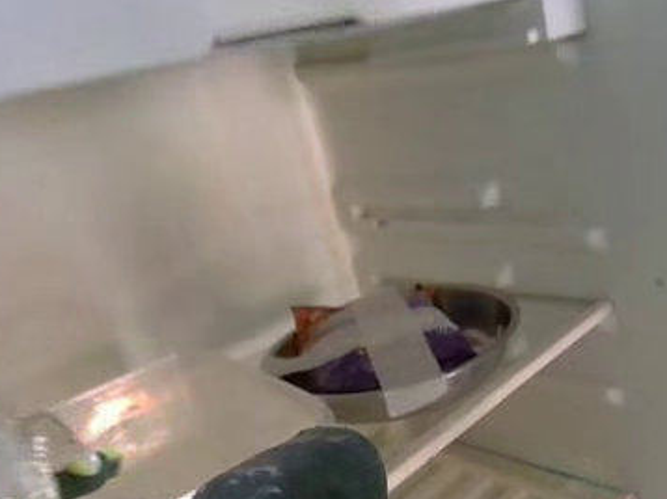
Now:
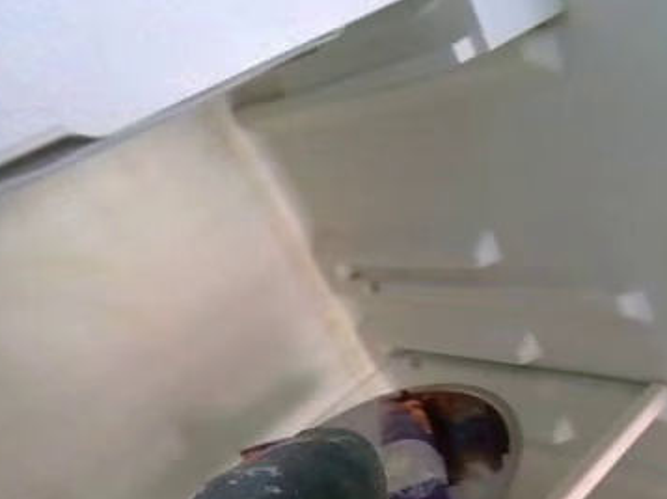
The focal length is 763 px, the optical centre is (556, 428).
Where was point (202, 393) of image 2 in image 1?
[232, 282]
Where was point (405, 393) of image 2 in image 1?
[417, 287]
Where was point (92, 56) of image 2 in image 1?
out of view
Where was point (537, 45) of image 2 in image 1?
[565, 49]
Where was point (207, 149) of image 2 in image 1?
[272, 94]
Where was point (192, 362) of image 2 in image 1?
[230, 254]
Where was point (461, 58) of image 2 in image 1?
[529, 41]
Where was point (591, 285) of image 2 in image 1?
[567, 222]
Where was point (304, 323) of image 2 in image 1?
[314, 247]
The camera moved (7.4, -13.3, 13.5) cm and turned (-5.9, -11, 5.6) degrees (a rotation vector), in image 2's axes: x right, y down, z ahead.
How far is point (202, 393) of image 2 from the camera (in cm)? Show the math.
In image 1: (232, 282)
Lens distortion: small
Without the rotation = (232, 282) rotated by (5.9, 11, -5.6) degrees = (373, 235)
Disparity in x = 373 - 202 = 171 px
Pixels from centre = 373 - 556 = -183 px
Depth = (focal length * move right - pixels from centre * move ahead) / disparity = (763 * 7.4 - (-183) * 13.5) / 171 = (5646.2 - (-2470.5)) / 171 = 8116.7 / 171 = 47.5 cm
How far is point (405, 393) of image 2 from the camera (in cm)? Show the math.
In image 1: (417, 287)
Lens distortion: small
Without the rotation = (417, 287) rotated by (5.9, 11, -5.6) degrees = (546, 214)
Disparity in y = 214 - 393 = -179 px
Pixels from centre = 214 - 428 = -214 px
Depth = (focal length * move down - pixels from centre * move ahead) / disparity = (763 * (-13.3) - (-214) * 13.5) / (-179) = (-10147.9 - (-2889)) / (-179) = -7258.9 / (-179) = 40.6 cm
